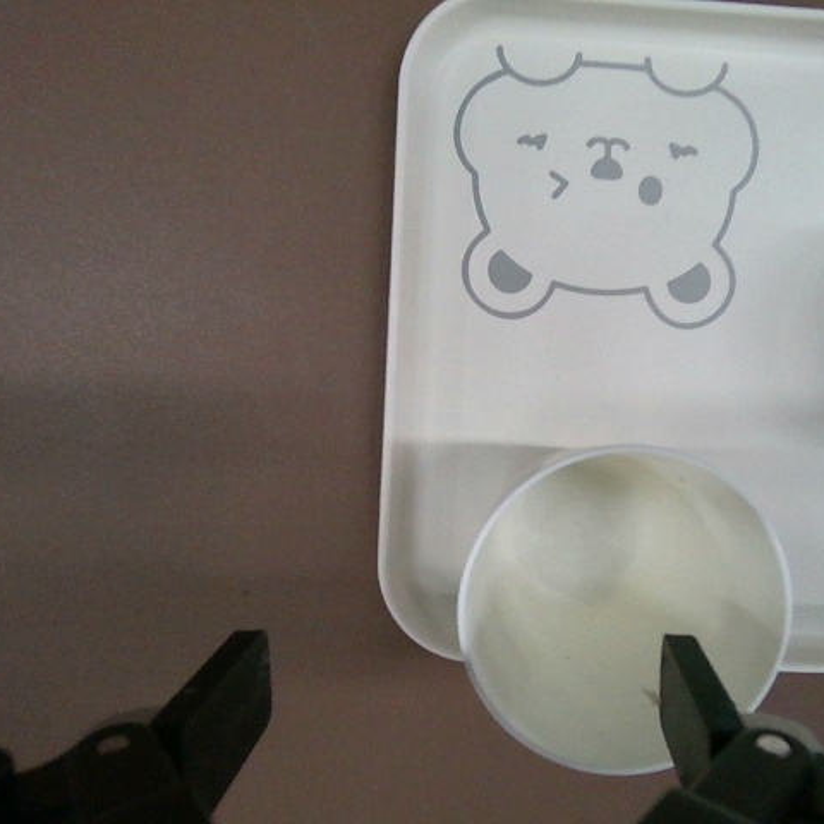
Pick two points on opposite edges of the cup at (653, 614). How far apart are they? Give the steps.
Real span: about 7.5 cm
Edge pixels: (464, 614), (785, 614)
Apparent span = 785 - 464 = 321 px
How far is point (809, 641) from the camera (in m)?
0.236
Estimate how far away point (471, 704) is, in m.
0.239
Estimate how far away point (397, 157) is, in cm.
21.2
